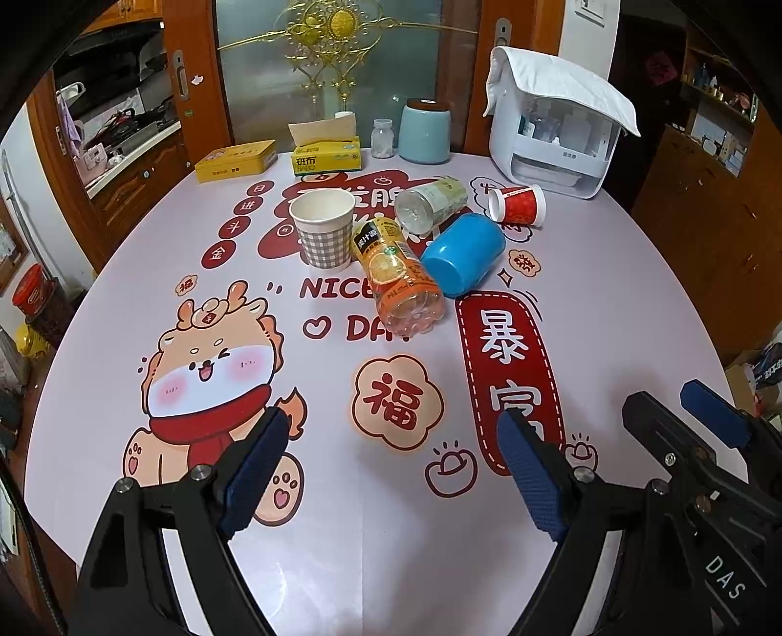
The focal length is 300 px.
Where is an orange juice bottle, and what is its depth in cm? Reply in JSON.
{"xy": [408, 299], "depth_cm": 25.6}
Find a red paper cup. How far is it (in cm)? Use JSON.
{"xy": [522, 204], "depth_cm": 39.4}
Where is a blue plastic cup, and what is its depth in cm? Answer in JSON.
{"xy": [460, 257], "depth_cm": 30.1}
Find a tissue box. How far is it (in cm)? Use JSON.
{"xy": [316, 157], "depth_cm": 49.2}
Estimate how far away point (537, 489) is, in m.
0.074
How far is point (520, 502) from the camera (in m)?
0.207
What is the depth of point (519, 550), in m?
0.182
